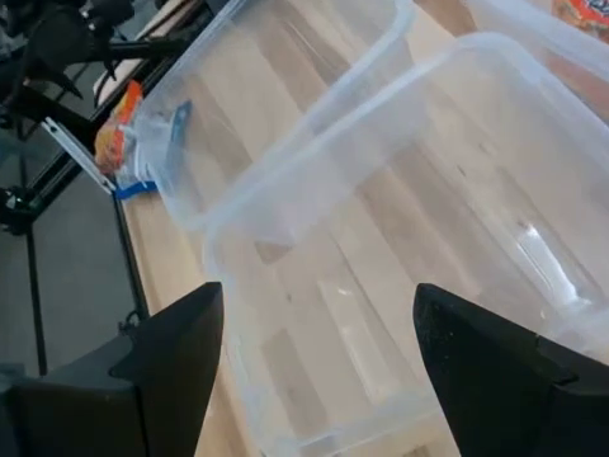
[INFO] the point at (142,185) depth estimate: 620 millimetres.
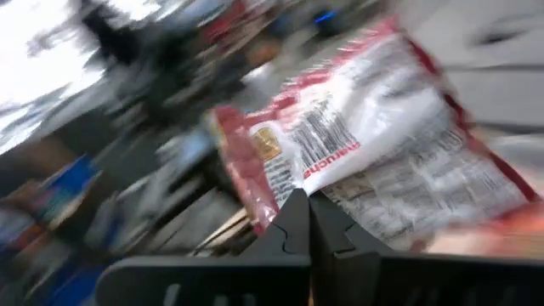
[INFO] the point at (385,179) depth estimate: 117 millimetres.
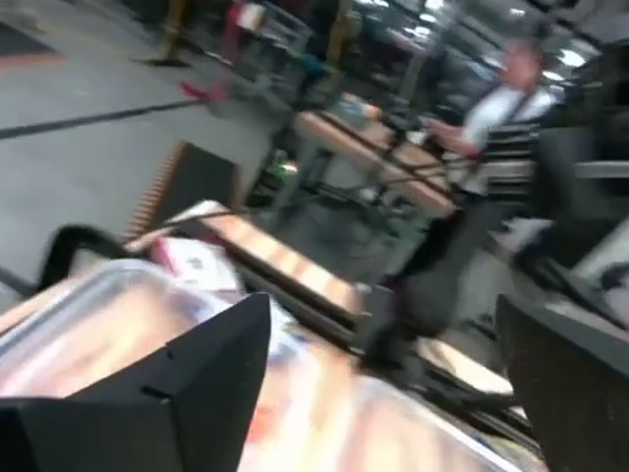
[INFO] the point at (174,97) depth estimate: 3577 millimetres.
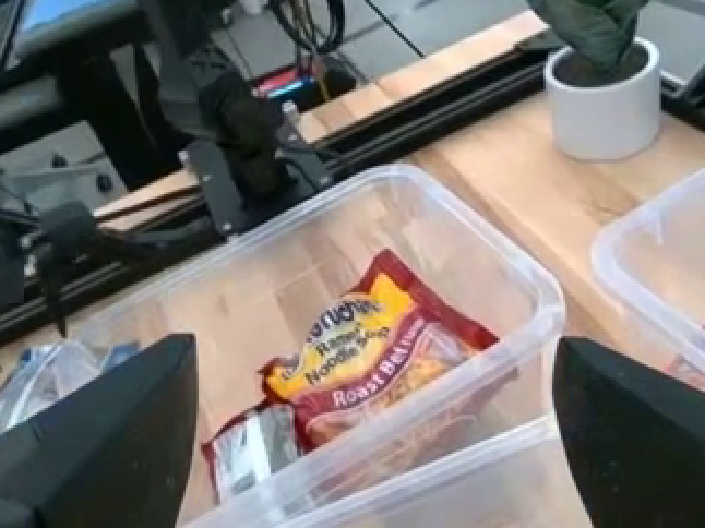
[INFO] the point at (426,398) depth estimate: 335 millimetres.
